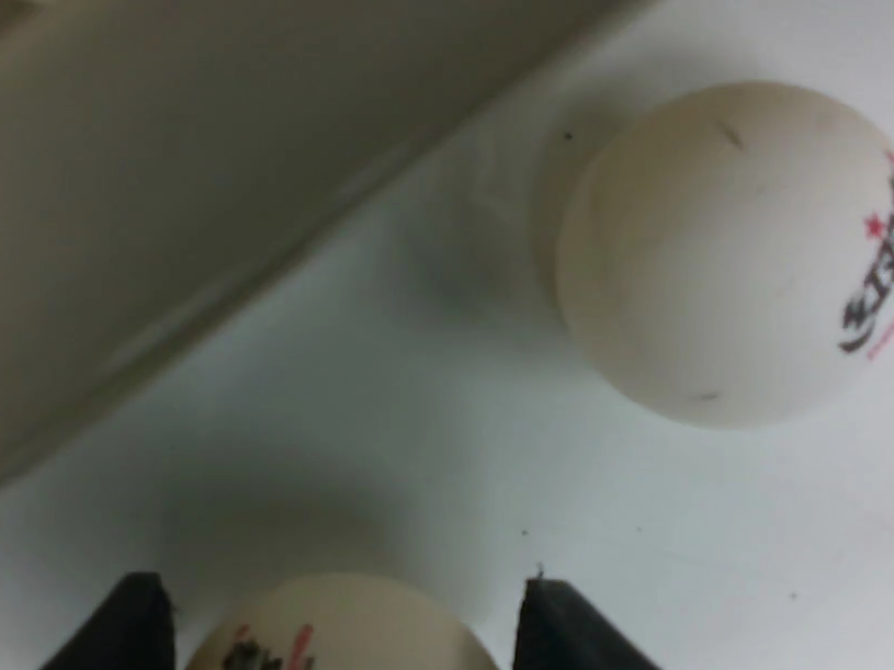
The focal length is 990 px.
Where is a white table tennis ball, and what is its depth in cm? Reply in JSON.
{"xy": [742, 261], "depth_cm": 9.9}
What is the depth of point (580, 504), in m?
0.135
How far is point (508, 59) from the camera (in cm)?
13.6
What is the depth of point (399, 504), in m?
0.133
